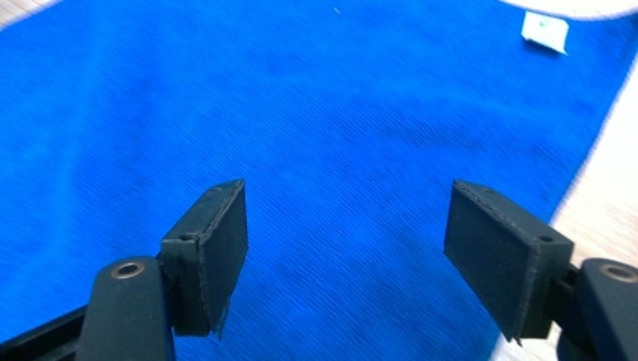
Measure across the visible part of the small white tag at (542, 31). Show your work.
True size ≈ 2.3 cm
Edges: (522, 27), (564, 37)
Size in the image = √((564 - 522)² + (37 - 27)²) = 43 px
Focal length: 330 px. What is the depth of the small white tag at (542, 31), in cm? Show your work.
Depth = focal length × true size / size in the image = 330 × 2.3 / 43 = 17.7 cm
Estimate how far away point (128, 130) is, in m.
0.154
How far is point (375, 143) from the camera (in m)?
0.148
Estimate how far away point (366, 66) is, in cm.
17.1
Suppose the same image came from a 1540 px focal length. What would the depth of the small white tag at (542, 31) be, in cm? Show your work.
Depth = focal length × true size / size in the image = 1540 × 2.3 / 43 = 82.4 cm
